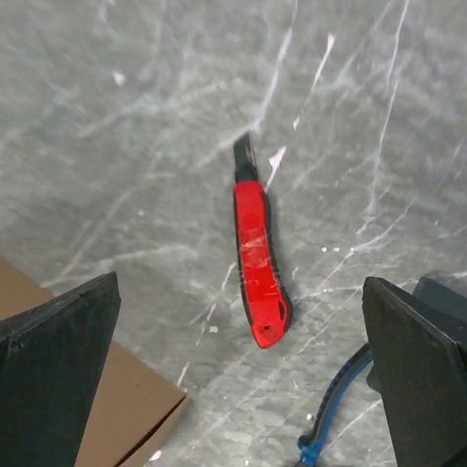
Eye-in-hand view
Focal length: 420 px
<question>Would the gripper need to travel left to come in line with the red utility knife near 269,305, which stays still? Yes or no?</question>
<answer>no</answer>
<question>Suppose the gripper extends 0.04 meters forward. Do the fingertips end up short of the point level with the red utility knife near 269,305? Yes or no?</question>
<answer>yes</answer>
